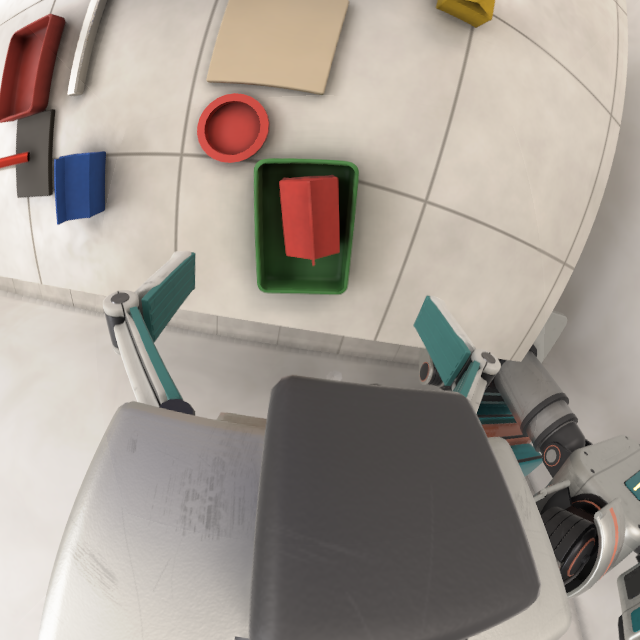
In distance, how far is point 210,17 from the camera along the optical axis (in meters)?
0.145

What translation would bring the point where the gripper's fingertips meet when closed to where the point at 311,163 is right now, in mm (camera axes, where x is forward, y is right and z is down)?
(44, -2, -113)

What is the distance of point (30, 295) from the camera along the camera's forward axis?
1112mm

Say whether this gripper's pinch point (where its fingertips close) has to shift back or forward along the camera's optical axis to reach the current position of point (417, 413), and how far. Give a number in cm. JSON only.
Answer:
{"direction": "back", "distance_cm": 13.6}

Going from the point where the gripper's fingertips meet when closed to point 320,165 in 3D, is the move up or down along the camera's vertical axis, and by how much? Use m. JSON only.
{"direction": "up", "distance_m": 0.124}

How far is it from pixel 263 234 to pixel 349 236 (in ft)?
0.279

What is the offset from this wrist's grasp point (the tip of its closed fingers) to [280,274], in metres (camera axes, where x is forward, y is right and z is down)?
(0.127, -0.037, -0.030)

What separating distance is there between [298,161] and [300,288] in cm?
12.4

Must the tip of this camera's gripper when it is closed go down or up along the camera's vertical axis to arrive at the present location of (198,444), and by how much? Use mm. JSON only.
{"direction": "down", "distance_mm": 41}

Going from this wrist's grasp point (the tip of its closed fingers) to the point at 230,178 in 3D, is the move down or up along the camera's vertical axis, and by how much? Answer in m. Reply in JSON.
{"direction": "up", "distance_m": 0.118}

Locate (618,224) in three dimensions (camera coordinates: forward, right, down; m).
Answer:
(0.632, 1.169, -0.374)

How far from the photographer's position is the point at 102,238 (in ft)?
0.858

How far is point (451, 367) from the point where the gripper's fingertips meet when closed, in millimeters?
92

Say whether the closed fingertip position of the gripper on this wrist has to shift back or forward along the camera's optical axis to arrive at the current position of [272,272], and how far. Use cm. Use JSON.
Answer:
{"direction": "forward", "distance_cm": 12.5}

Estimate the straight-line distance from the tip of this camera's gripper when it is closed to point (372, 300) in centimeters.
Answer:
16.7

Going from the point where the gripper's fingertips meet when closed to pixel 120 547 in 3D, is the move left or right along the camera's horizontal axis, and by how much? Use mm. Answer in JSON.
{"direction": "left", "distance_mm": 25}

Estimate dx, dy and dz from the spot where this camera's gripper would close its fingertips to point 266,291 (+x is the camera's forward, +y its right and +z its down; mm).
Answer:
(109, -48, -10)

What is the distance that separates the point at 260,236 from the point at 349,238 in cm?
8.3

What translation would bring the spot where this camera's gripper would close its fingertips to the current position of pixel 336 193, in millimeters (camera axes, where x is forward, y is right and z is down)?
(53, 19, -88)

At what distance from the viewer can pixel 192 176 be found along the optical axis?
23.8cm
